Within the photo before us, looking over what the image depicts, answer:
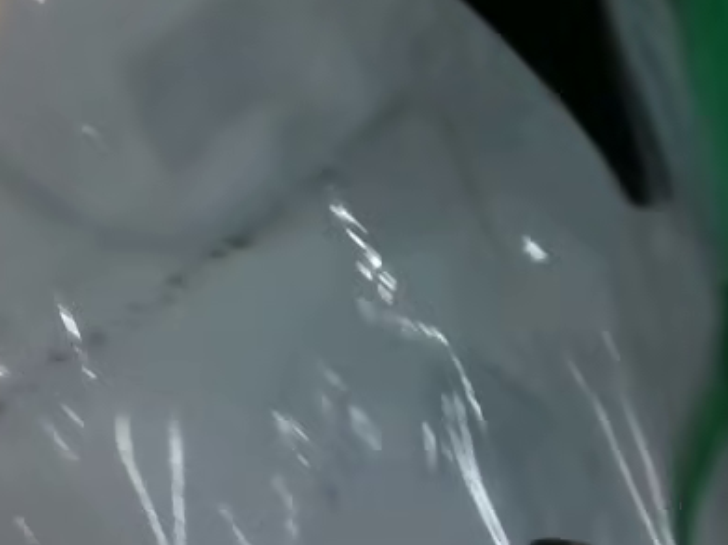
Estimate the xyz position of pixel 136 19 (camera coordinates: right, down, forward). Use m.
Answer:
(-0.057, -0.064, 0.290)

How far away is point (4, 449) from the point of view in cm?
27.7

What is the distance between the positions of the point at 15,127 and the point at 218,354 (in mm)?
77

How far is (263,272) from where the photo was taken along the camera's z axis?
279mm

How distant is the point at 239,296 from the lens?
27.9 centimetres

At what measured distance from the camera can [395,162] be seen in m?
0.28

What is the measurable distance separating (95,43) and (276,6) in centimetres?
4.7

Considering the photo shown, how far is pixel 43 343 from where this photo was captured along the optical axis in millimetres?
280

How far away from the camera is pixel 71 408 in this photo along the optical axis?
27.8 centimetres

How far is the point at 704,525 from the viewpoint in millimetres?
266

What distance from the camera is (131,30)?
0.29m

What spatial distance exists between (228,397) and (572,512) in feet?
0.29

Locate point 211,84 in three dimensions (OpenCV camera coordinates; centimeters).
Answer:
(-3.8, -4.7, 28.6)

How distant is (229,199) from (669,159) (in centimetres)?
10.8

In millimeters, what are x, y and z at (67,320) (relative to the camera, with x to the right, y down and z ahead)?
(-73, 12, 281)

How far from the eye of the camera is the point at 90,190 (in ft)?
0.93

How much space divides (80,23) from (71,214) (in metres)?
0.05

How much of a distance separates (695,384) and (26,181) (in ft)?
0.56
